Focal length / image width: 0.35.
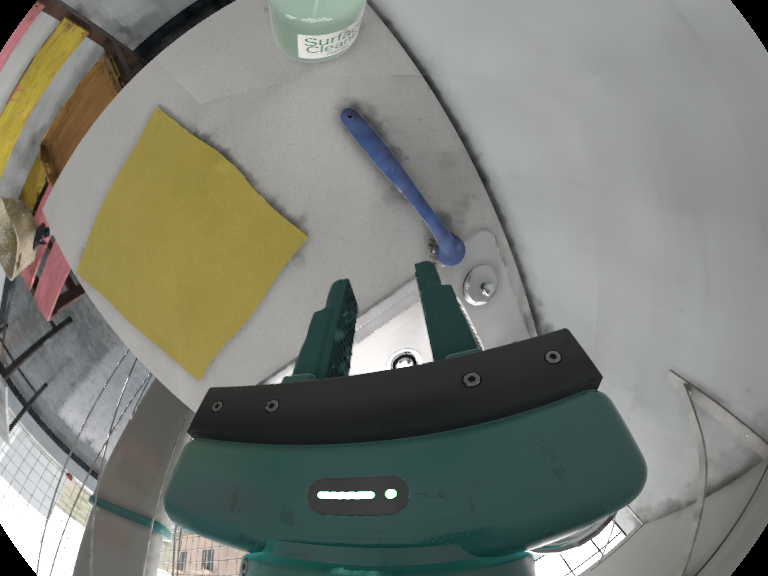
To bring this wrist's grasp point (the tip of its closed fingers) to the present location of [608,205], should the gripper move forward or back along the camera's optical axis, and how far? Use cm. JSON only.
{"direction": "forward", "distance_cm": 3.1}

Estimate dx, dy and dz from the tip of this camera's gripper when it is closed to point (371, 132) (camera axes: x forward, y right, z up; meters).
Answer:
(0.130, -0.015, 0.181)

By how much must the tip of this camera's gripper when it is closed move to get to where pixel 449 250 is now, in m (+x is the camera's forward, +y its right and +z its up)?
(0.184, 0.083, 0.046)

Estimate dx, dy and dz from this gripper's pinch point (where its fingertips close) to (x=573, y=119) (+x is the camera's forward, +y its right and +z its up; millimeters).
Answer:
(8, 162, 143)

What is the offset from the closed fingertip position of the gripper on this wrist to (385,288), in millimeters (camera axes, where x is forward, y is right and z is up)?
(219, 1, -2)

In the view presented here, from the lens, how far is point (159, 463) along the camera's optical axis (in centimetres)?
50.4

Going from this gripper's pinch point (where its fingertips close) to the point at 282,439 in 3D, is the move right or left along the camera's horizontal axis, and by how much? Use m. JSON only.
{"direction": "left", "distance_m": 0.024}

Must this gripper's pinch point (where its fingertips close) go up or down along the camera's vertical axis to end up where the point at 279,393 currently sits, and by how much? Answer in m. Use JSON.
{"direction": "down", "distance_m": 0.030}

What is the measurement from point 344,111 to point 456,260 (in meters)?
0.23

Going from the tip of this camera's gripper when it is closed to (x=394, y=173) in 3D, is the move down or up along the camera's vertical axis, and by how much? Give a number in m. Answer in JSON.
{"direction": "up", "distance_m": 0.133}

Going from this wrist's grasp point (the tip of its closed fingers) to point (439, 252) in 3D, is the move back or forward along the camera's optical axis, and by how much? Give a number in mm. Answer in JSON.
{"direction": "forward", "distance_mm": 186}

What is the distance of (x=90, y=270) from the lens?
237mm

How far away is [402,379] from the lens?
6.2 centimetres

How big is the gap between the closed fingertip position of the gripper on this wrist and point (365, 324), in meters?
0.23

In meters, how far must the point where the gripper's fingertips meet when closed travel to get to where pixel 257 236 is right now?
0.22

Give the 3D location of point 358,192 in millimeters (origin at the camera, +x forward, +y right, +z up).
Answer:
(320, -31, 118)

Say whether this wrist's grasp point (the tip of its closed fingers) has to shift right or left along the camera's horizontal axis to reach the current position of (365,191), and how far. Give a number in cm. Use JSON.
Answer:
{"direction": "left", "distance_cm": 2.4}

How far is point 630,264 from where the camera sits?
0.630 feet
